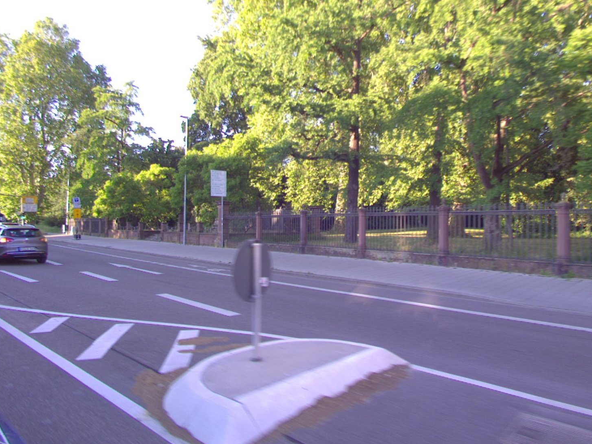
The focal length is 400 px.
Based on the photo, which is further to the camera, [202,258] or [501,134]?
[202,258]

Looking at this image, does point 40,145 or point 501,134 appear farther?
point 40,145

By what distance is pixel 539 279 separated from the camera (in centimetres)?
1055

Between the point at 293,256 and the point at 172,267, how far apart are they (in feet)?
17.8

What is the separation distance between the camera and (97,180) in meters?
45.6

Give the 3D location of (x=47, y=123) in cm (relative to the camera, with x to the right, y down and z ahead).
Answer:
(-3208, -1238, 5370)

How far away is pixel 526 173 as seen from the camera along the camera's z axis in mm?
15935

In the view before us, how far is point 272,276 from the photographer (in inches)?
514

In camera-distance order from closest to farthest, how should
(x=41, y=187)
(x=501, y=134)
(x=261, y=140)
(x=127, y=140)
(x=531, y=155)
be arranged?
(x=501, y=134)
(x=531, y=155)
(x=261, y=140)
(x=127, y=140)
(x=41, y=187)

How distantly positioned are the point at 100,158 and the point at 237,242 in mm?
31087

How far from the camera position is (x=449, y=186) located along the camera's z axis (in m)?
19.3

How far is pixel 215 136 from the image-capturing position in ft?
168

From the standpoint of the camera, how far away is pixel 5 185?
64701 mm

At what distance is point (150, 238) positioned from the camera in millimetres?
35427

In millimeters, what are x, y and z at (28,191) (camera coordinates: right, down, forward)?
(-38637, -4367, 60200)

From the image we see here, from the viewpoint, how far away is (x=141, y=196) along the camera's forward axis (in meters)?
40.2

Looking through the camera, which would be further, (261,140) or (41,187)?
(41,187)

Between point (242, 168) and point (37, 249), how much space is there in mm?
12938

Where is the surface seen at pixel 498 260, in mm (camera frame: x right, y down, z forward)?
(6290, 1171, 12280)

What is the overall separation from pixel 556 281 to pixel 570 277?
607 millimetres

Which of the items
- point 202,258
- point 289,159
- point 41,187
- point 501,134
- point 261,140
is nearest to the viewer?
point 501,134

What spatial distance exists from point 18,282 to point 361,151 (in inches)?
597

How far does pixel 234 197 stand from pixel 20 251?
12816 mm
